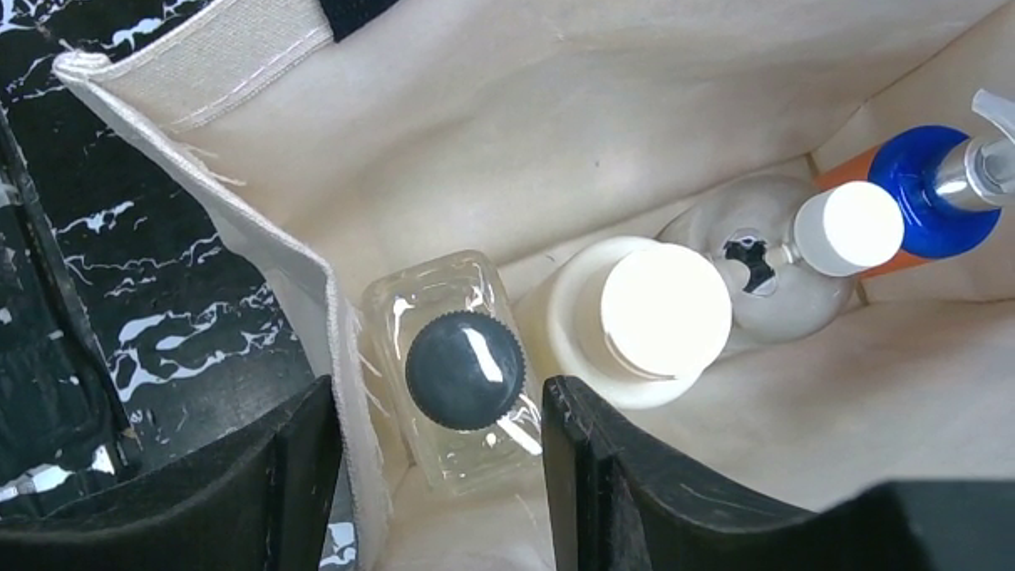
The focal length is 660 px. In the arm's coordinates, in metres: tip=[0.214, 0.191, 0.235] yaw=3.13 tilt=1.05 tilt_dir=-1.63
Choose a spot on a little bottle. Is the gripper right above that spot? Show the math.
Little bottle: at (463, 374)
Where the gripper would land: (436, 395)
Error right in the image ≈ 0.008 m
Error up in the image ≈ 0.006 m
Image right, in the arm's axes = (cos(yaw), sin(yaw)) = (cos(3.13), sin(3.13)) = (-1.000, 0.012)
Image up, in the arm's axes = (-sin(yaw), cos(yaw)) = (-0.012, -1.000)
Move = error right × image right + error up × image up = 0.008 × (-1.000, 0.012) + 0.006 × (-0.012, -1.000) = (-0.008, -0.006) m
Target = tip + move = (0.214, 0.191) + (-0.008, -0.006) = (0.206, 0.185) m
Length of the move = √((-0.008)² + (-0.006)²) = 0.010 m
Lined up (within 0.02 m)? 0.010 < 0.02, so yes
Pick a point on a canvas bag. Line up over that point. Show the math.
Canvas bag: at (647, 56)
Where the gripper would land: (436, 395)
Error right in the image ≈ 0.083 m
Error up in the image ≈ 0.134 m
Image right, in the arm's axes = (cos(yaw), sin(yaw)) = (cos(3.13), sin(3.13)) = (-1.000, 0.012)
Image up, in the arm's axes = (-sin(yaw), cos(yaw)) = (-0.012, -1.000)
Move = error right × image right + error up × image up = 0.083 × (-1.000, 0.012) + 0.134 × (-0.012, -1.000) = (-0.085, -0.133) m
Target = tip + move = (0.214, 0.191) + (-0.085, -0.133) = (0.129, 0.058) m
Length of the move = √((-0.085)² + (-0.133)²) = 0.158 m
Lined up to begin with (within 0.02 m)? 0.158 ≥ 0.02, so no
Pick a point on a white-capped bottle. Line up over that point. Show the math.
White-capped bottle: at (655, 315)
Where the gripper would land: (436, 395)
Error right in the image ≈ 0.076 m
Error up in the image ≈ 0.029 m
Image right, in the arm's axes = (cos(yaw), sin(yaw)) = (cos(3.13), sin(3.13)) = (-1.000, 0.012)
Image up, in the arm's axes = (-sin(yaw), cos(yaw)) = (-0.012, -1.000)
Move = error right × image right + error up × image up = 0.076 × (-1.000, 0.012) + 0.029 × (-0.012, -1.000) = (-0.076, -0.028) m
Target = tip + move = (0.214, 0.191) + (-0.076, -0.028) = (0.138, 0.163) m
Length of the move = √((-0.076)² + (-0.028)²) = 0.081 m
Lined up to begin with (within 0.02 m)? 0.081 ≥ 0.02, so no
